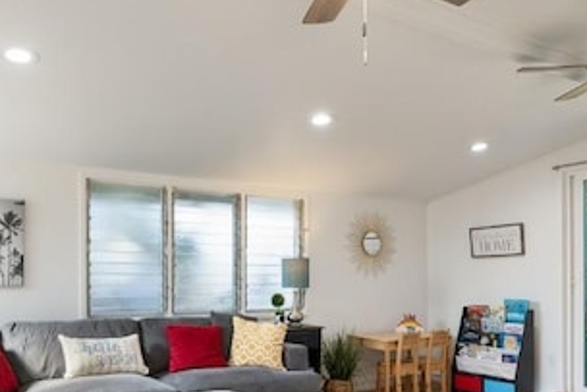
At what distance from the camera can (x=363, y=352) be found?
19.2ft

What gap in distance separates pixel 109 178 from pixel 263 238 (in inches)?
61.8

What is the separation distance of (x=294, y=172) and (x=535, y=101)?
2085 millimetres

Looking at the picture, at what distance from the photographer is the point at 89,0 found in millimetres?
2827

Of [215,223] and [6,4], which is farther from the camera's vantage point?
[215,223]

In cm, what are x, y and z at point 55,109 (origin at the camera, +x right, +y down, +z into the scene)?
(-154, -54, 376)

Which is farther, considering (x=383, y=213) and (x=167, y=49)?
(x=383, y=213)

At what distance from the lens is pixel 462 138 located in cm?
504

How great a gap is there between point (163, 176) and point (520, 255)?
141 inches

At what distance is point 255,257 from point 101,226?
59.0 inches

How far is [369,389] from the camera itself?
5775 millimetres

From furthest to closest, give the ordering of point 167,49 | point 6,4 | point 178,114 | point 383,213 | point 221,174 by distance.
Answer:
point 383,213
point 221,174
point 178,114
point 167,49
point 6,4

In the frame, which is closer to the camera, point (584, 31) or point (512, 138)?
point (584, 31)

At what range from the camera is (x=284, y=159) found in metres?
4.99

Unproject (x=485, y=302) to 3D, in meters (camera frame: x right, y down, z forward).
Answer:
(2.04, 1.14, 5.92)

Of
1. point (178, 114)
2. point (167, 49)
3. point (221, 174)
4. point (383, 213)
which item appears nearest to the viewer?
point (167, 49)

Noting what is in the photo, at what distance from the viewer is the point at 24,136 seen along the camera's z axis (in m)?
4.05

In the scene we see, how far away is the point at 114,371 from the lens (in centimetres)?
391

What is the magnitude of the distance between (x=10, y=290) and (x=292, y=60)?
8.85 ft

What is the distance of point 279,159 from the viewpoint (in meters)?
4.98

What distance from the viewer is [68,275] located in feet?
14.7

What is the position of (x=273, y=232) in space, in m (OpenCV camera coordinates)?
(-0.20, 0.39, 5.62)

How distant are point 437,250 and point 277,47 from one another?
12.8 ft
